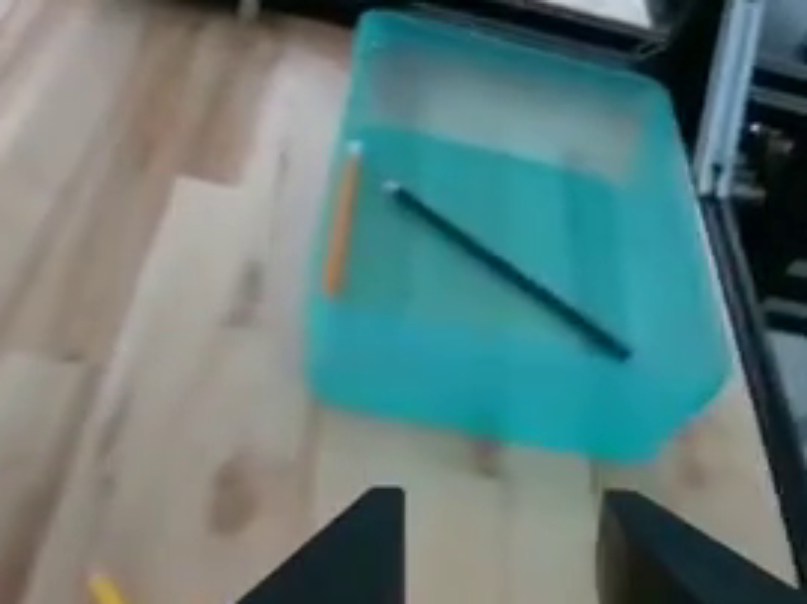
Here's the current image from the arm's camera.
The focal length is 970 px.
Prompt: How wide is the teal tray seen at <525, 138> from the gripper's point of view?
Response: Approx. 201 mm.

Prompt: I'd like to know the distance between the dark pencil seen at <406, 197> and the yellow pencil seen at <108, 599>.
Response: Approx. 291 mm.

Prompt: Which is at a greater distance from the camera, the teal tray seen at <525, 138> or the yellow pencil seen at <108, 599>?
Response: The teal tray.

